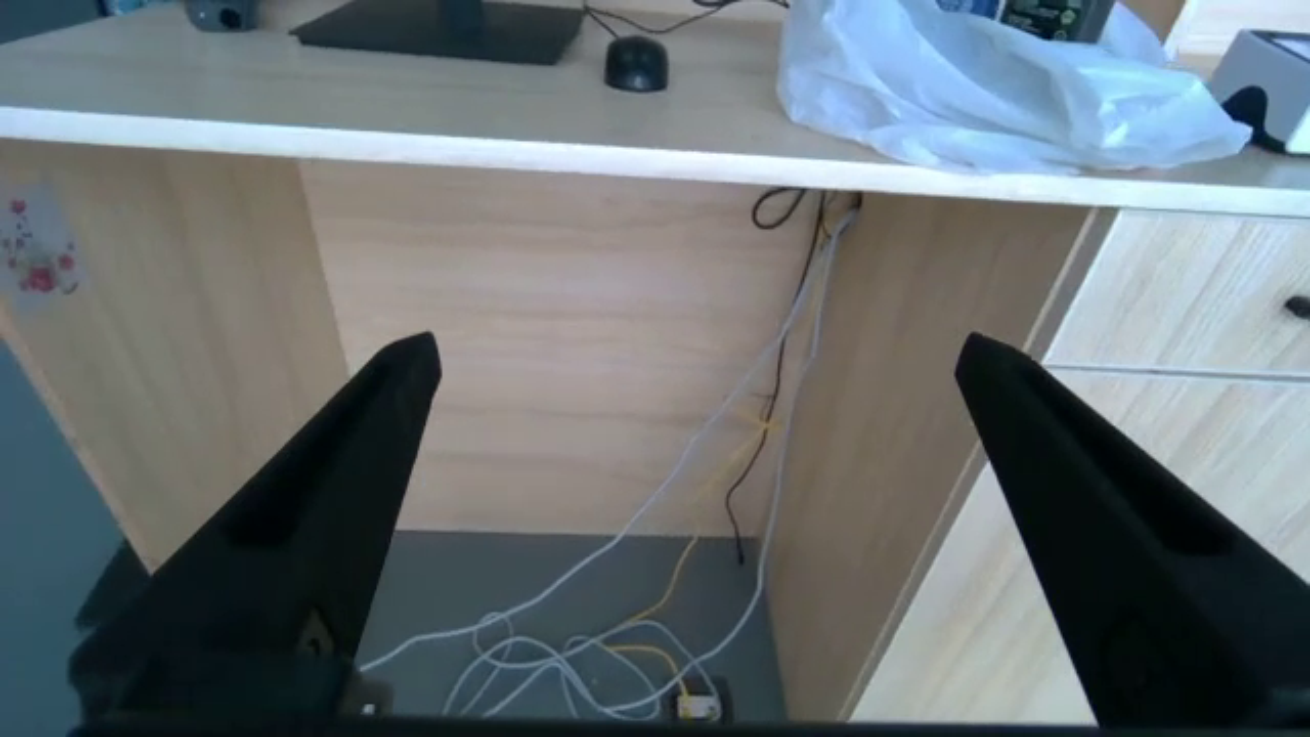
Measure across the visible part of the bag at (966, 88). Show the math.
Real size ≈ 24.7 cm
Edge pixels: (778, 80), (1214, 99)
Size in pixels = √((1214 - 778)² + (99 - 80)²) = 436 px
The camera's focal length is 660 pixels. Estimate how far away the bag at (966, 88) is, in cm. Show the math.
Distance from the camera = focal length · real size / size in pixels = 660 · 24.7 / 436 = 37.4 cm
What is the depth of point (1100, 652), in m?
0.087
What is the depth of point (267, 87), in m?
0.452
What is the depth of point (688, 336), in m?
1.016
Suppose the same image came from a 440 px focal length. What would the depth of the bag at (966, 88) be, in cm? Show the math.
Distance from the camera = focal length · real size / size in pixels = 440 · 24.7 / 436 = 24.9 cm
